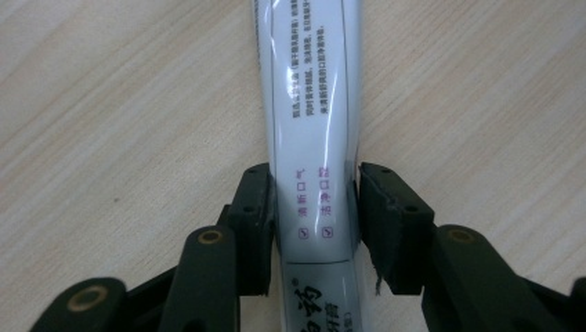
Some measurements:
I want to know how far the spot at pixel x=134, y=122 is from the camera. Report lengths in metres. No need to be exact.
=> 0.12 metres
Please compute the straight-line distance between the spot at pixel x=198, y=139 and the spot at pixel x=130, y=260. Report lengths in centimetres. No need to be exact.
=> 5 centimetres
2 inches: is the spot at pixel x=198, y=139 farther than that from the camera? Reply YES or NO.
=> YES
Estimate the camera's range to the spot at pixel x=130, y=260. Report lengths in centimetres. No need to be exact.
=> 11 centimetres
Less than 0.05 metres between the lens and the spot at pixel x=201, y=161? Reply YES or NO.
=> NO
